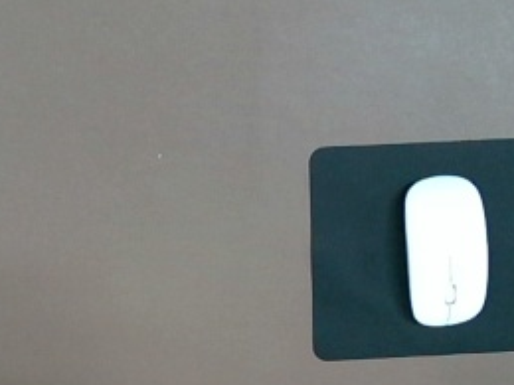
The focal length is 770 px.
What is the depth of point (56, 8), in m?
0.538
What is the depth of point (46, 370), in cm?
58.5
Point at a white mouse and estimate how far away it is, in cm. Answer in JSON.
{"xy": [445, 226], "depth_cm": 55.5}
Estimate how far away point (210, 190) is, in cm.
56.3
